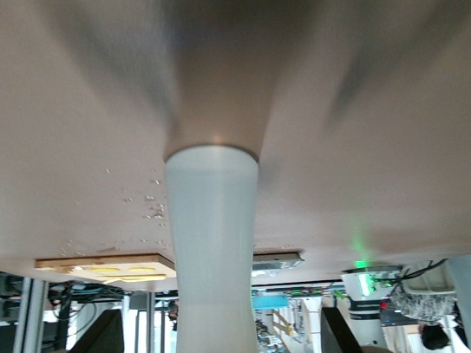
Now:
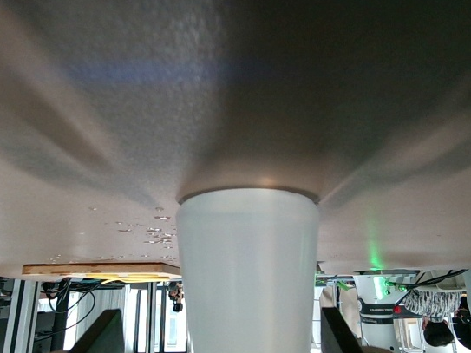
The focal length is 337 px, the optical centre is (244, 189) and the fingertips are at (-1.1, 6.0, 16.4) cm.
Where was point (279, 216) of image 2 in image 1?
[230, 172]
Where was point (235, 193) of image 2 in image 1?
[201, 151]
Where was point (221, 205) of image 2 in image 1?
[192, 162]
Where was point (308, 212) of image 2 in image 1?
[250, 168]
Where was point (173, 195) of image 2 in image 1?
[160, 154]
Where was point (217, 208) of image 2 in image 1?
[189, 165]
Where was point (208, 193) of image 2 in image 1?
[183, 152]
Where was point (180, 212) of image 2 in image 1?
[166, 172]
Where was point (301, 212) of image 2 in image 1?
[245, 168]
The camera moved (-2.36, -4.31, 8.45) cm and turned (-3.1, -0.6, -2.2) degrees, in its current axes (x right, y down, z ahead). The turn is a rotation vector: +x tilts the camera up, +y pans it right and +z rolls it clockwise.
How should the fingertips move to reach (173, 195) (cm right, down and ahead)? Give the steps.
Same point in image 1: (160, 154)
Lens distortion: small
With the camera's turn undone = (160, 154) rotated by (3.1, 0.6, 2.2) degrees = (165, 132)
Shift in y = 132 - 195 = -63 px
Pixels from centre = 132 - 189 = -57 px
Depth = (focal length * move down - pixels from centre * move ahead) / shift = (337 * (-4.31) - (-57) * 8.45) / (-63) = (-1452.47 - (-481.65)) / (-63) = -970.82 / (-63) = 15.4 cm
Right of the camera = (x - centre x) * depth / focal length = (173 - 244) * 15.4 / 337 = -3.2 cm
Down from the camera = (y - centre y) * depth / focal length = (195 - 189) * 15.4 / 337 = 0.3 cm
From the fingertips = (right, down, depth) - fingertips = (-3.2, 0.3, 15.4) - (-1.1, 6.0, 16.4) = (-2.1, -5.7, -1.0) cm
If I closed now, would that point be between the fingertips? no
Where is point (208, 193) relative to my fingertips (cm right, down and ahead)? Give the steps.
Same point in image 1: (183, 152)
Lens distortion: small
With the camera's turn undone = (183, 152) rotated by (3.1, 0.6, 2.2) degrees = (188, 131)
Shift in y = 131 - 193 = -62 px
Pixels from centre = 131 - 189 = -58 px
Depth = (focal length * move down - pixels from centre * move ahead) / shift = (337 * (-4.31) - (-58) * 8.45) / (-62) = (-1452.47 - (-490.1)) / (-62) = -962.37 / (-62) = 15.5 cm
Right of the camera = (x - centre x) * depth / focal length = (208 - 244) * 15.5 / 337 = -1.7 cm
Down from the camera = (y - centre y) * depth / focal length = (193 - 189) * 15.5 / 337 = 0.2 cm
From the fingertips = (right, down, depth) - fingertips = (-1.7, 0.2, 15.5) - (-1.1, 6.0, 16.4) = (-0.6, -5.8, -0.9) cm
If I closed now, would that point be between the fingertips? no
